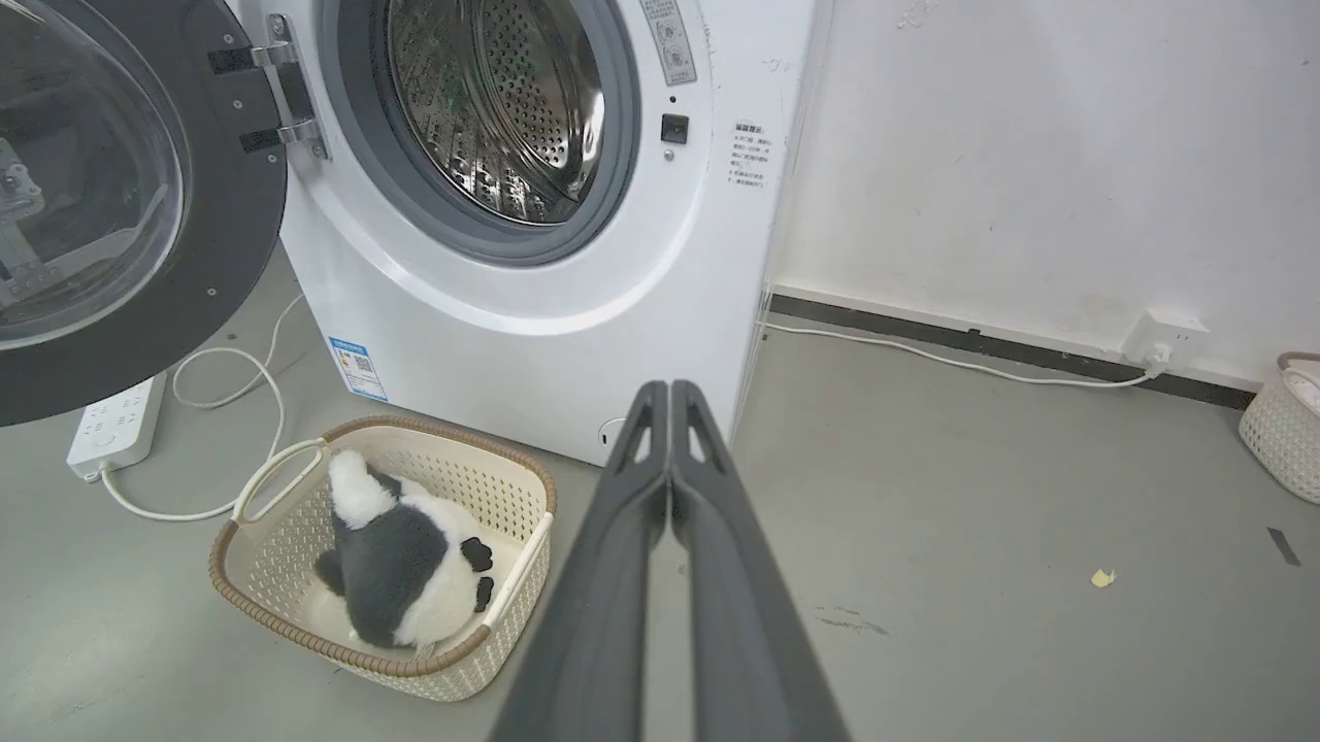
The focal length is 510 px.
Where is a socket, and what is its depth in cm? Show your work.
Pixel: (1166, 328)
Edges: (1130, 331), (1200, 349)
Span in pixels = √((1200 − 1130)² + (349 − 331)²) = 72 px
Actual span ≈ 11.3 cm
Depth = focal length × actual span ÷ span in pixels = 510 × 11.3 ÷ 72 = 80.0 cm
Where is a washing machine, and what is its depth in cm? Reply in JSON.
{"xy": [483, 156], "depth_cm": 70.0}
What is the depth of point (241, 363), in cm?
89.9
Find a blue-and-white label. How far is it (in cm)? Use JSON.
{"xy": [351, 353], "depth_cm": 73.7}
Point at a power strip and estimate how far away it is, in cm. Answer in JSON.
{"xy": [117, 429], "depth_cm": 72.8}
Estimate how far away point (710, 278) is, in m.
0.47
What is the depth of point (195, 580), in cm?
58.7
